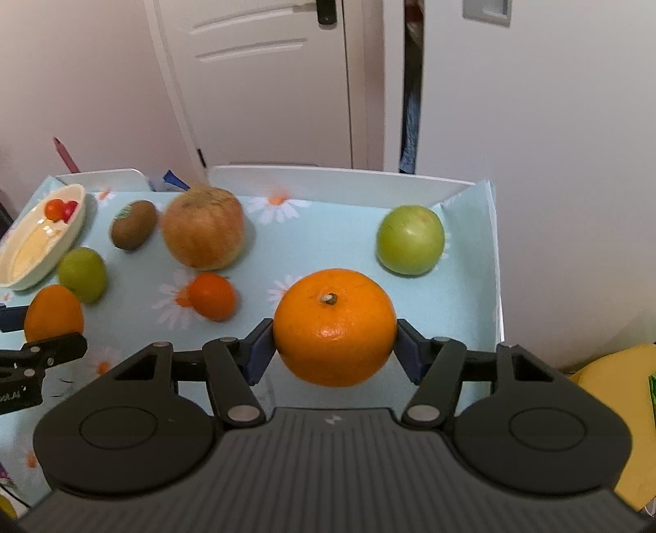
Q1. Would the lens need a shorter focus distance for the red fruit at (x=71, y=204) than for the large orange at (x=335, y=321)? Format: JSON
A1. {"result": "no"}

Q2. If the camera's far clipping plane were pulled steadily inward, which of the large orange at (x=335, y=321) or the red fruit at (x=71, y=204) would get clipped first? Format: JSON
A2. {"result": "the red fruit"}

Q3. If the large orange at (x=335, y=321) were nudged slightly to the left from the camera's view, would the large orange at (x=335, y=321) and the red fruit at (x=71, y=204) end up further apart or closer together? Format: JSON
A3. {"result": "closer together"}

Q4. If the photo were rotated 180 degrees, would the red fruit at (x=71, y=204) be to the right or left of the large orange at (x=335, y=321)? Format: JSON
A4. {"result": "right"}

